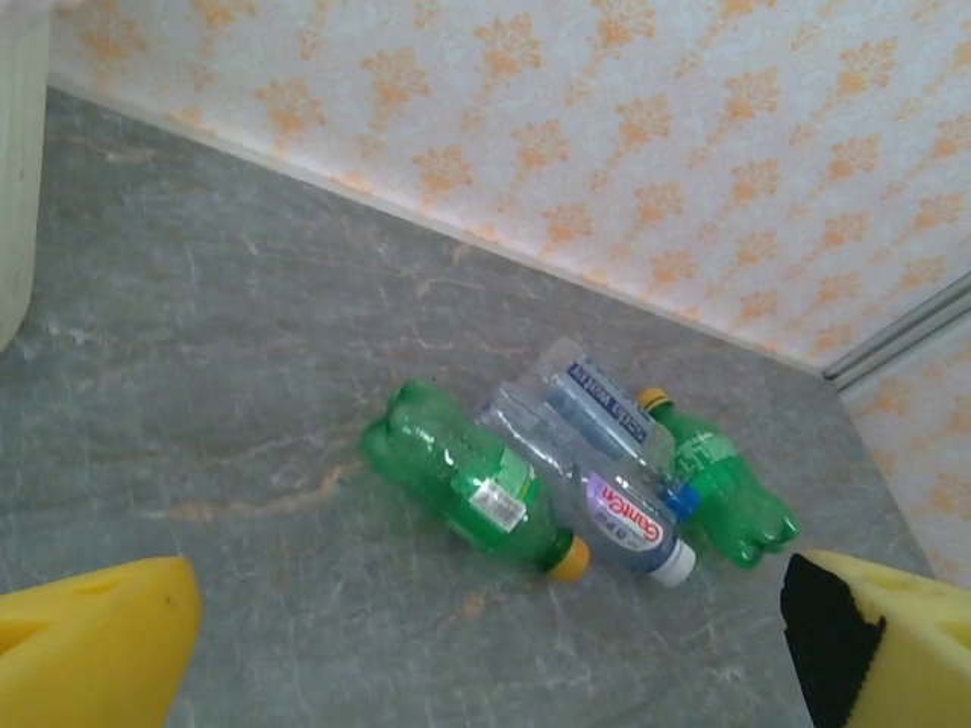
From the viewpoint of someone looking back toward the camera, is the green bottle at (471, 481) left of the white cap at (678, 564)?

no

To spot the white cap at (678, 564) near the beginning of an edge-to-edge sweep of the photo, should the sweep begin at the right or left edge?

right

